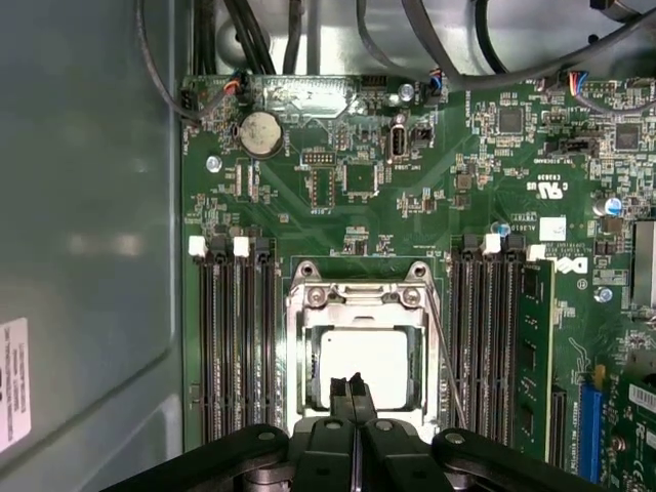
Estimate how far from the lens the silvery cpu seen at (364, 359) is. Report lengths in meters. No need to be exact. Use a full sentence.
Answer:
The depth of the silvery cpu seen at (364, 359) is 0.20m.
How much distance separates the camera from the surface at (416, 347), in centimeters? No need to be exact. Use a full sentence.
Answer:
The surface at (416, 347) is at a depth of 20cm.
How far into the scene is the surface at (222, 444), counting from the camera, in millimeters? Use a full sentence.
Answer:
The distance between the lens and the surface at (222, 444) is 103mm.
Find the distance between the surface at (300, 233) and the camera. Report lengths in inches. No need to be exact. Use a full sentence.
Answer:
The estimated depth of the surface at (300, 233) from the camera is 8in.
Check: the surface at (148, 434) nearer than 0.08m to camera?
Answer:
no
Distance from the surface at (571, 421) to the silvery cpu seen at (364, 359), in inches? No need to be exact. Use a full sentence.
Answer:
The 3D distance between the silvery cpu seen at (364, 359) and the surface at (571, 421) comes to 4in.
